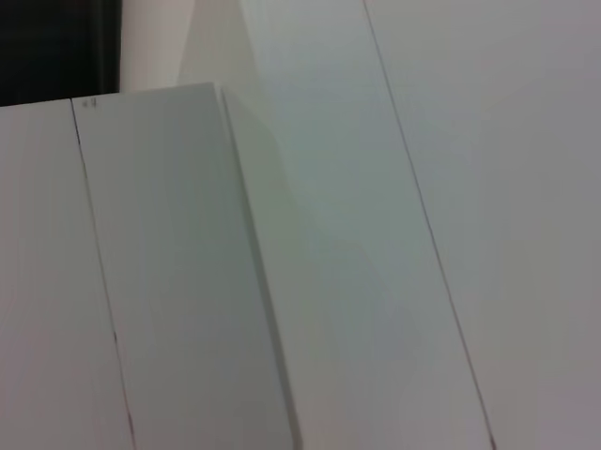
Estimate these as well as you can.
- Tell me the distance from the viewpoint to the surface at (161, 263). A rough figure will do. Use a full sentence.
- Along the camera's viewing axis, the surface at (161, 263) is 115 centimeters out.
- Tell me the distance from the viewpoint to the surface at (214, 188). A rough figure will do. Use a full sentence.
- Along the camera's viewing axis, the surface at (214, 188) is 121 centimeters out.
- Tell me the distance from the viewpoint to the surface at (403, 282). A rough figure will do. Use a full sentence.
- Along the camera's viewing axis, the surface at (403, 282) is 69 centimeters out.
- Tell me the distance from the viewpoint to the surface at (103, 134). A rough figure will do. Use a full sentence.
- Along the camera's viewing axis, the surface at (103, 134) is 117 centimeters out.
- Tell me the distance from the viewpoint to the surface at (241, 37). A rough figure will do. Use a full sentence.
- Along the camera's viewing axis, the surface at (241, 37) is 103 centimeters out.
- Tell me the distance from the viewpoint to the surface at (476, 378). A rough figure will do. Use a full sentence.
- Along the camera's viewing axis, the surface at (476, 378) is 59 centimeters out.
